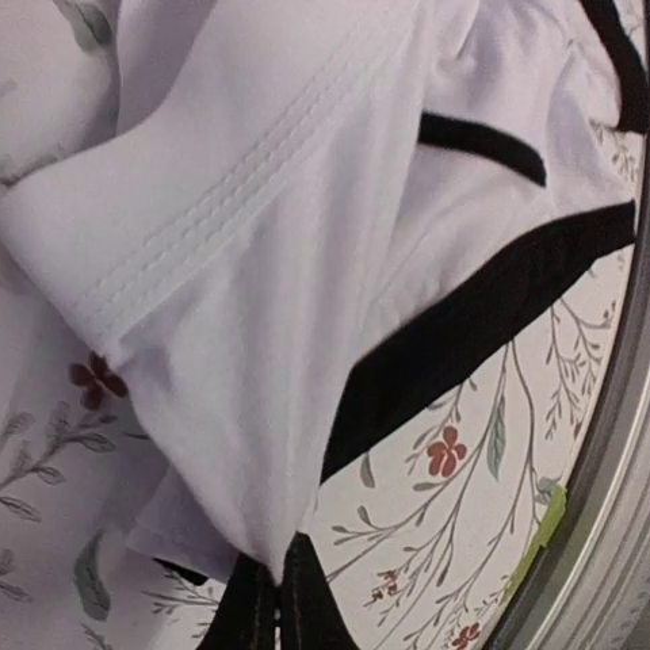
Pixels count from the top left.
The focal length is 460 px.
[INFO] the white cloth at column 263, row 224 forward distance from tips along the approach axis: 3.0cm
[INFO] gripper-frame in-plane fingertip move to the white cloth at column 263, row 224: left: 0.3cm, up: 6.4cm
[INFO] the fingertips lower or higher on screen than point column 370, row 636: higher
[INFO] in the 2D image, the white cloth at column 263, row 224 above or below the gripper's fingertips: above
